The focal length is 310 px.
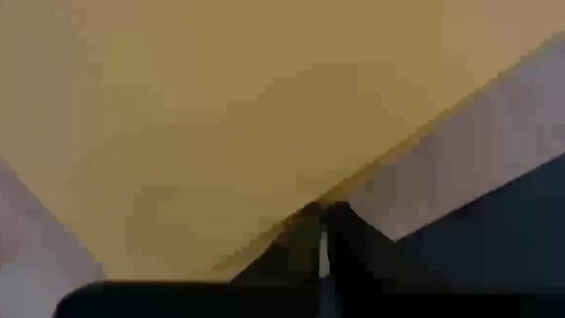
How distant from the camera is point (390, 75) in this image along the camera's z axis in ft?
0.299

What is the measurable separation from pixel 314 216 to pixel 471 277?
7.3 centimetres

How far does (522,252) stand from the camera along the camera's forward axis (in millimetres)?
112

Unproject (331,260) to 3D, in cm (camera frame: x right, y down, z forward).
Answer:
(1.5, 3.1, 9.4)

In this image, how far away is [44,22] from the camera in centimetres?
9.6

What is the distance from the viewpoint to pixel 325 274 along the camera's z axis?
0.302 ft

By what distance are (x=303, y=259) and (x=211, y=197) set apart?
0.156 ft

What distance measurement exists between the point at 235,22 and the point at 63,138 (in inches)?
2.64

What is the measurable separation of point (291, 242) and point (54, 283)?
0.366 feet

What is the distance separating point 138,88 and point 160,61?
1.1cm

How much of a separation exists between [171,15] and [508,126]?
11.4cm

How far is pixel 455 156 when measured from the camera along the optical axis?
0.349 ft

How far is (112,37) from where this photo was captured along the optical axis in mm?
96

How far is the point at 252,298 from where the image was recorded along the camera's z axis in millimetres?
34

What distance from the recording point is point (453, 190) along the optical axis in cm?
10.9

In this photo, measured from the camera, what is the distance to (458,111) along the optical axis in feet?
0.338

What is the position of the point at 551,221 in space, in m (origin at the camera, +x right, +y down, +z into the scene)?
(0.096, 0.023, 0.109)

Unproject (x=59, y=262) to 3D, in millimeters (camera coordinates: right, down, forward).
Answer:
(-88, 41, 124)
